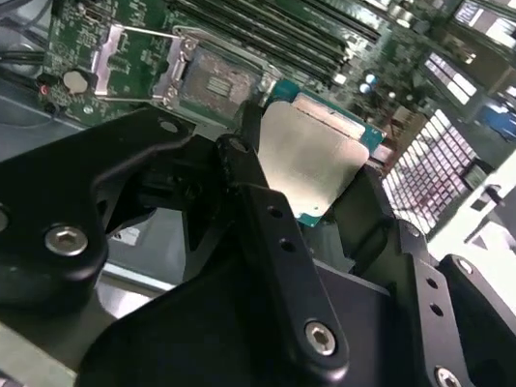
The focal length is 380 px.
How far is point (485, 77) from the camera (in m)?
0.232
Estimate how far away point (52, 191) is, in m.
0.070
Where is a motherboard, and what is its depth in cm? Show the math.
Pixel: (189, 28)
Edges: (49, 33), (429, 33)
Size in the image = 429 - 49 = 380 px
True size ≈ 31.3 cm
Depth = focal length × true size / size in the image = 380 × 31.3 / 380 = 31.3 cm
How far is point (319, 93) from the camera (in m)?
0.341
